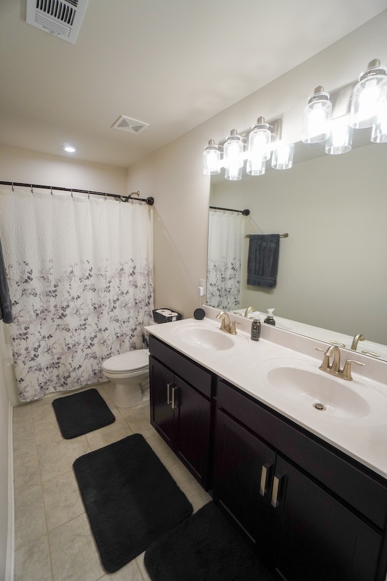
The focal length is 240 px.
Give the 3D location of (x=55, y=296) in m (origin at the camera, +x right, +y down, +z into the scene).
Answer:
(-1.30, 0.05, 2.28)

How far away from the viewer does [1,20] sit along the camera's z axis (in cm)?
108

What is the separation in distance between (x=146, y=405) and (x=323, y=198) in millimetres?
2199

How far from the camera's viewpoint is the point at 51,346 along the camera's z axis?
231cm

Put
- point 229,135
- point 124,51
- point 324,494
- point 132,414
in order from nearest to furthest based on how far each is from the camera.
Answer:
point 324,494 → point 124,51 → point 229,135 → point 132,414

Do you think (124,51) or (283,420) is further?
(124,51)

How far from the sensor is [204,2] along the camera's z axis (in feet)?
3.26

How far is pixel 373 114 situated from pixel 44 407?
3.06 meters

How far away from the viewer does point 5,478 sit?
1.36 meters

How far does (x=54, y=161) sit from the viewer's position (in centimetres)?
277

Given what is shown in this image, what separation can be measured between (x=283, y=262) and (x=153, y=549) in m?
1.65

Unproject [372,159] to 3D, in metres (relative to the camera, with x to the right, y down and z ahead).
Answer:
(0.81, -0.59, 1.09)

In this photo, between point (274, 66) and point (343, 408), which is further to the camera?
point (274, 66)

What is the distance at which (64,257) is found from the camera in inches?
90.0

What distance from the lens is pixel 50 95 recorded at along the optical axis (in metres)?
1.63

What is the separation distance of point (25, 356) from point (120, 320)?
0.89 metres

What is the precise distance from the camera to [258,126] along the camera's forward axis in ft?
4.56

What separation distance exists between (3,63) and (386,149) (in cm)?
201

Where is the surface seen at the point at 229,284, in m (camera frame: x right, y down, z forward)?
(0.28, -0.05, 1.88)

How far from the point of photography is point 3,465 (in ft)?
4.50

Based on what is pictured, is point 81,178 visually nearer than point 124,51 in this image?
No

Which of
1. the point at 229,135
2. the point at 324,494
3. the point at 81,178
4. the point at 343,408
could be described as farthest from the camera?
the point at 81,178

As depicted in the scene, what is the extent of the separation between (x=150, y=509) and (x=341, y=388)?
1.25 m
